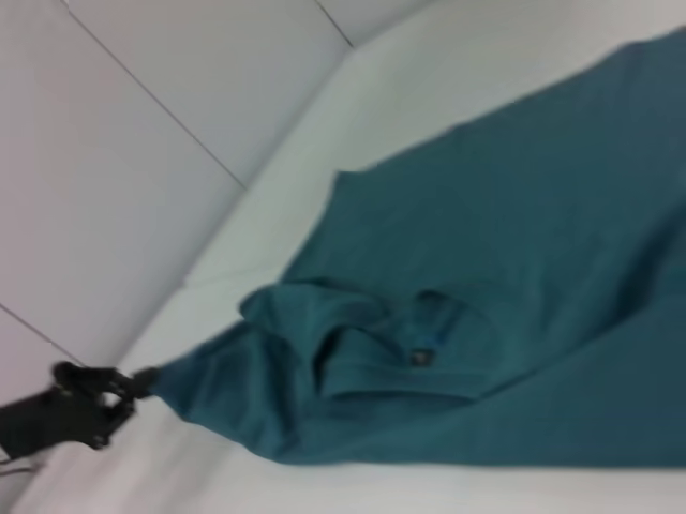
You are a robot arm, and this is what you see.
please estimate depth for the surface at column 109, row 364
96.3cm
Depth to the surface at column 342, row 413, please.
48.7cm
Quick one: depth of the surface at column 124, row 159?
98.4cm
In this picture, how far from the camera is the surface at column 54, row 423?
55.5cm
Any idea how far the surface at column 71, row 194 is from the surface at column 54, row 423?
47.1cm
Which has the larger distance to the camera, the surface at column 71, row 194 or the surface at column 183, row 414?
the surface at column 71, row 194
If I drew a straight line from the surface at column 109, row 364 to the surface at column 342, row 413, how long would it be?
59.0cm
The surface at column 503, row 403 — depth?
38.1cm
